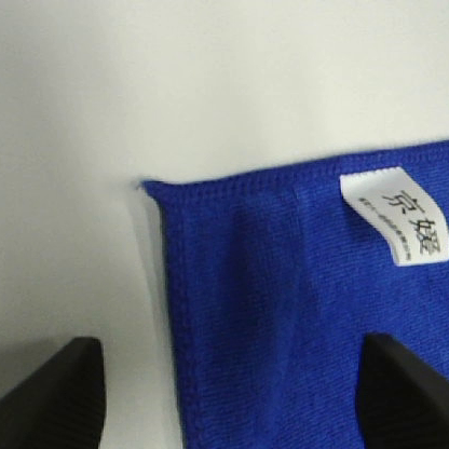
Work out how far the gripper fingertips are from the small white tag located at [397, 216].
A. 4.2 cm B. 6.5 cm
B.
